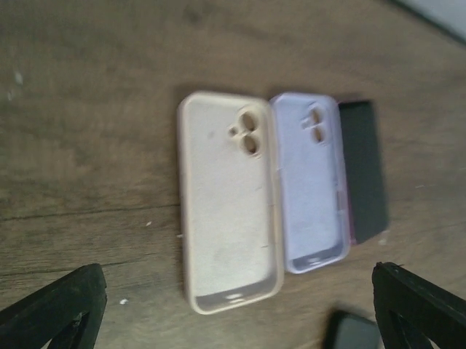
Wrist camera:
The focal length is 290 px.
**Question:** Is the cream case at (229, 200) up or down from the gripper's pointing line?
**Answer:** Down

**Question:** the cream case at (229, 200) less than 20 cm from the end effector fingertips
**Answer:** Yes

